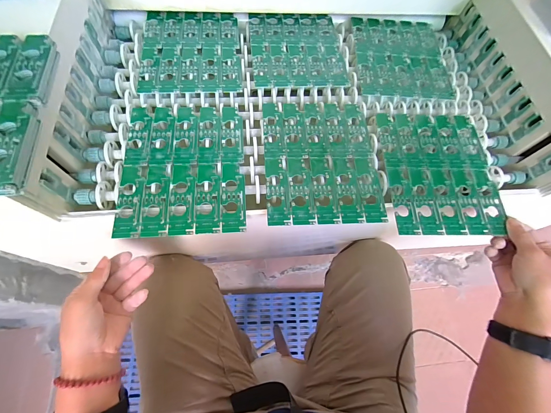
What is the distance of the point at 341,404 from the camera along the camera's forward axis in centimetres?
41.6

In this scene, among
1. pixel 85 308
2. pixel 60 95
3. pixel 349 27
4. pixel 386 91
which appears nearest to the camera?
pixel 85 308

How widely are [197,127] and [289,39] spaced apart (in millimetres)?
270

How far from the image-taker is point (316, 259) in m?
1.281

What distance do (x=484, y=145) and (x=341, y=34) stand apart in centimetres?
34.4

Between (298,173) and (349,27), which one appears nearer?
(298,173)

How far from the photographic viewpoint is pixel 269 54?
49.3 cm

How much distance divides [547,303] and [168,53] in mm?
673

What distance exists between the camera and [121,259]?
35.5 cm

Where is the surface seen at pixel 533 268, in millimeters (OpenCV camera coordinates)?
(331, 80, 346)

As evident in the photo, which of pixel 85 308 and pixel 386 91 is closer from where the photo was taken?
pixel 85 308

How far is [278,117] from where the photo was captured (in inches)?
16.93

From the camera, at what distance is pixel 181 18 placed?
20.30 inches

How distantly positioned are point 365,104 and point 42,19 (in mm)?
489

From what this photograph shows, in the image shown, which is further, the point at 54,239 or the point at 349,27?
the point at 349,27

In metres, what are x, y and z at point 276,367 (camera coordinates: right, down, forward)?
(0.002, 0.321, 0.537)

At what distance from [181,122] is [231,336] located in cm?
38.7

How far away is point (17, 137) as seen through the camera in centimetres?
26.7

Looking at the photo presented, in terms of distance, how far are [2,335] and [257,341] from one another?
1260 mm

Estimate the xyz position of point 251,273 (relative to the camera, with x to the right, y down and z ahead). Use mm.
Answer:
(-111, 310, 1246)

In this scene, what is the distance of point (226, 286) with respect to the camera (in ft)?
4.035

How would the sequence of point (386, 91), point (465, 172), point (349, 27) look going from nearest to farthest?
point (465, 172) → point (386, 91) → point (349, 27)

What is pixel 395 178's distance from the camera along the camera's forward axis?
40.5 centimetres
